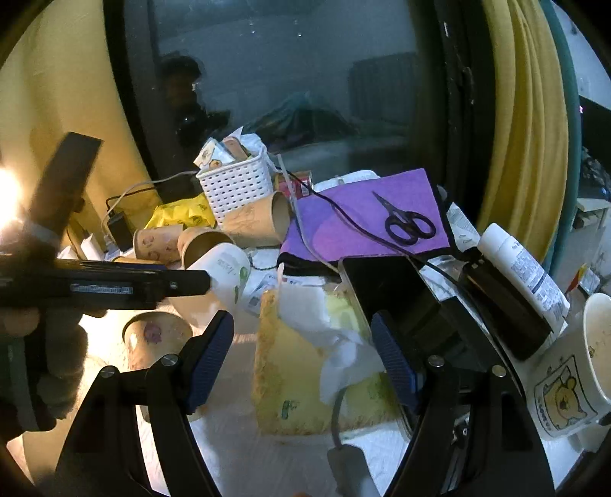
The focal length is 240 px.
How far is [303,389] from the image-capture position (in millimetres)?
124

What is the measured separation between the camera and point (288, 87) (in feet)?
1.50

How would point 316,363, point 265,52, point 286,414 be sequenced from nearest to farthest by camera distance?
point 286,414, point 316,363, point 265,52

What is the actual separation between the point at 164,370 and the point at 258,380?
9.3cm

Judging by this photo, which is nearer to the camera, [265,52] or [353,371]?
[353,371]

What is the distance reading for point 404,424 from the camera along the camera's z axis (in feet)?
0.32

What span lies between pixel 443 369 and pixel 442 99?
0.85 meters

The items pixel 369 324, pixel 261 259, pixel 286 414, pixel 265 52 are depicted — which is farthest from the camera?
pixel 265 52

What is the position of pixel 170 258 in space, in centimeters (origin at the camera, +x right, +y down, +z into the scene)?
(-20.3, 1.1, 32.2)

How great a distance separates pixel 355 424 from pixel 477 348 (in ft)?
0.43

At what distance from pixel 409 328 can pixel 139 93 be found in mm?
550

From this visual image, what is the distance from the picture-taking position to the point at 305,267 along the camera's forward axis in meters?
0.26

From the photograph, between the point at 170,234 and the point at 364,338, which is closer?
the point at 364,338

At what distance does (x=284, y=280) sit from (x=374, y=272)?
105 millimetres

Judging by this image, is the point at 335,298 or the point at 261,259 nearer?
the point at 335,298

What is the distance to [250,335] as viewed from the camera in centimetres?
21.5

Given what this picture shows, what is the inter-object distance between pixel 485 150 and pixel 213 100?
0.78 metres

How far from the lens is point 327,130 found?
0.57 metres

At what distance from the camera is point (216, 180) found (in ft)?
1.02

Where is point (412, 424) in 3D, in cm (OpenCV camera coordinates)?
(6.2, 9.8, 9.5)

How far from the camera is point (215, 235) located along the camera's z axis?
0.26 meters

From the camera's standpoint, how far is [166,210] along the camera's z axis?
0.35m

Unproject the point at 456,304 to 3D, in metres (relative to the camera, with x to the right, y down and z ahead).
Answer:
(0.145, 0.050, 0.184)
